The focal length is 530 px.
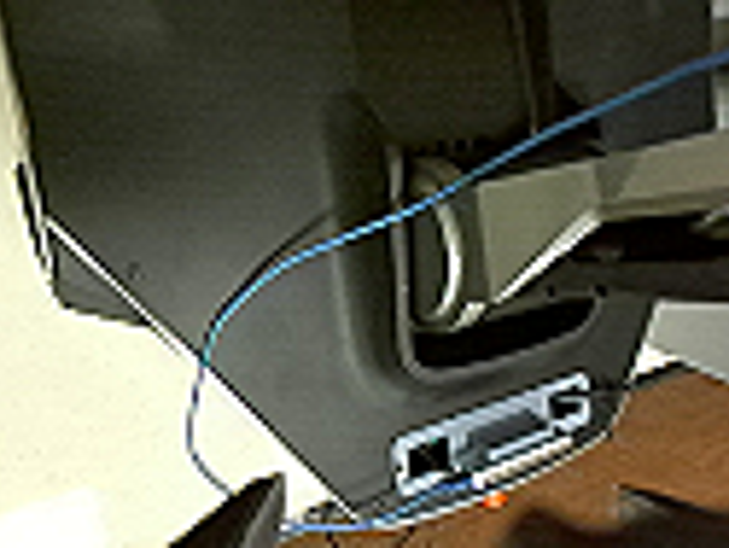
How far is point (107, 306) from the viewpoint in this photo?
396 mm

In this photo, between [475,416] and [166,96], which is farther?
[475,416]

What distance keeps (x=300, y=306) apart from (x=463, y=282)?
0.120 m

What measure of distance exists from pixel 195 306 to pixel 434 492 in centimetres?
24.8

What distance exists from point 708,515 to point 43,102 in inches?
14.69

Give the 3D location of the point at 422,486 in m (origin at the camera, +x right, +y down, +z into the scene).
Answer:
(0.049, 0.179, 0.444)

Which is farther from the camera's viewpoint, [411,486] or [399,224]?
[411,486]

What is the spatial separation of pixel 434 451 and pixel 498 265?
0.660 feet

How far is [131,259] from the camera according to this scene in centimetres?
34.5

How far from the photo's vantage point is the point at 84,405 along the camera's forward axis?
0.646m

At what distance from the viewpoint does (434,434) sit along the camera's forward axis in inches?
17.66

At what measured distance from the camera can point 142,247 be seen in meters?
0.346

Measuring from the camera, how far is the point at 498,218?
326mm

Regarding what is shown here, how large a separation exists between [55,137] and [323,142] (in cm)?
17.1

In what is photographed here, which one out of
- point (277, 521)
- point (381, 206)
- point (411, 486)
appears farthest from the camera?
point (411, 486)

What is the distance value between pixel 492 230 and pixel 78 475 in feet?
2.017

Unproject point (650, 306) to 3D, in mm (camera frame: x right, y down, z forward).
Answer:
(298, 34, 555)

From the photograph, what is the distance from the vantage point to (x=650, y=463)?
4.119ft

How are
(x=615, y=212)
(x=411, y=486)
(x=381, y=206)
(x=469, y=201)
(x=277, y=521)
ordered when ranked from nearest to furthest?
(x=277, y=521) → (x=615, y=212) → (x=469, y=201) → (x=381, y=206) → (x=411, y=486)

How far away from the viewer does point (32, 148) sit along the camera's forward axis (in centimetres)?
32.1

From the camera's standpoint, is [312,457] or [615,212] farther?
[312,457]

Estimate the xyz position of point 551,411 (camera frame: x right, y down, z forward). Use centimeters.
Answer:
(18.1, 13.3, 51.6)

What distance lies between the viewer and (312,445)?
0.403 meters
